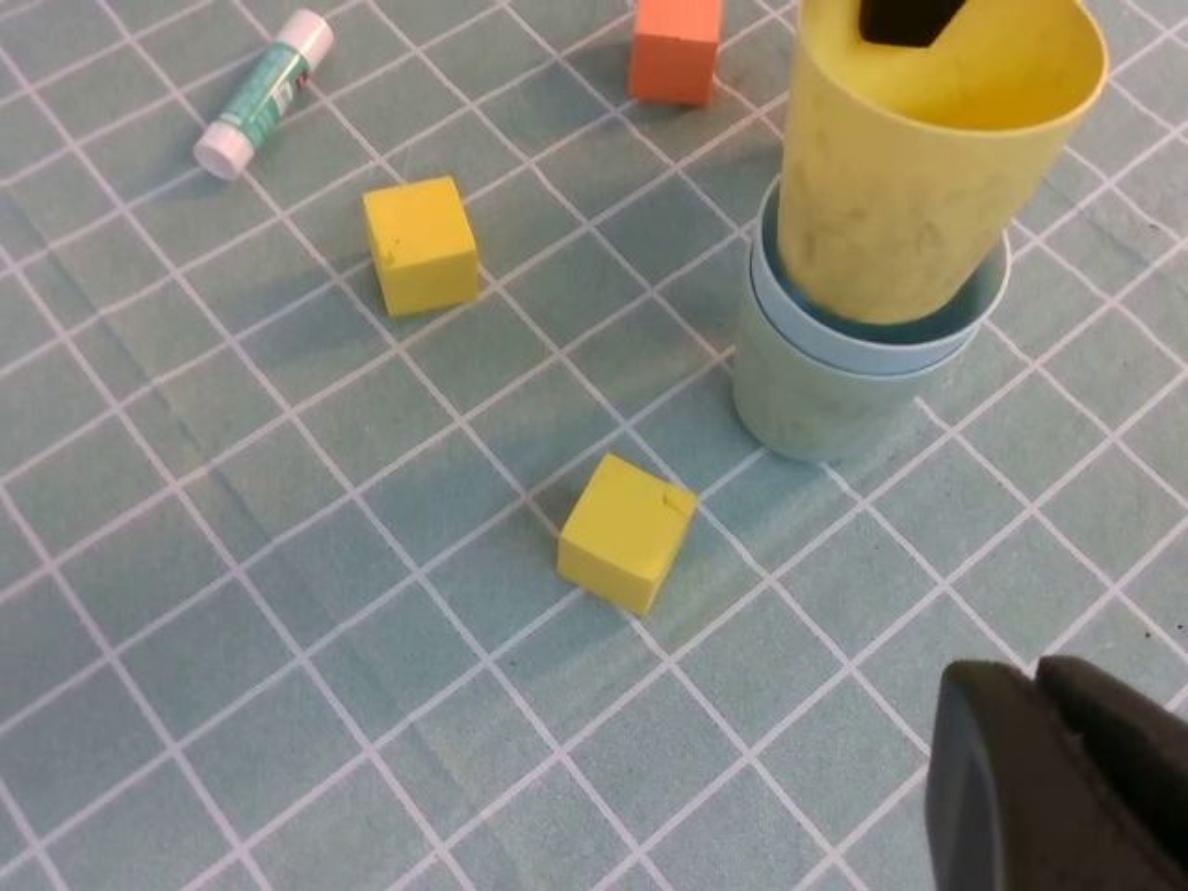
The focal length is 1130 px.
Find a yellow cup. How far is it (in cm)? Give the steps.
Pixel: (917, 149)
Edge pixels: (784, 162), (1053, 162)
Size in pixels = 1053 - 784 = 269 px
Real size ≈ 6.7 cm
Depth = focal length * real size / size in pixels = 1130 * 6.7 / 269 = 28.1 cm
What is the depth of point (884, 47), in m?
0.309
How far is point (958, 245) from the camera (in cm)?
30.1
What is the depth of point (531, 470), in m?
0.417
